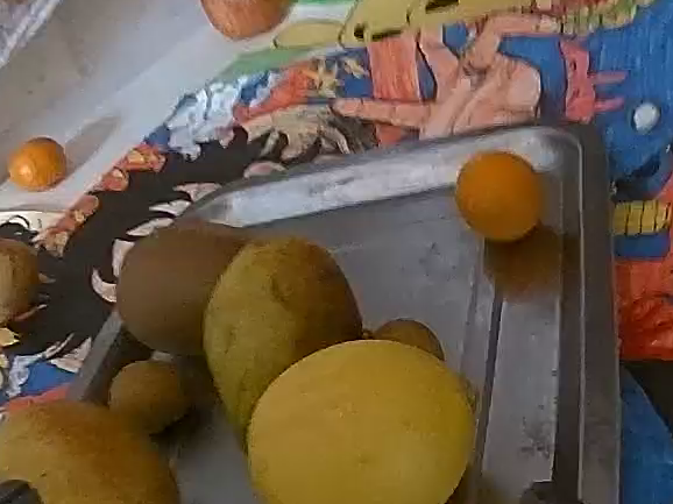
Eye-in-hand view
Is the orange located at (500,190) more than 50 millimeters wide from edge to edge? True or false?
False.
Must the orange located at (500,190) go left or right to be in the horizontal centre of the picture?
left
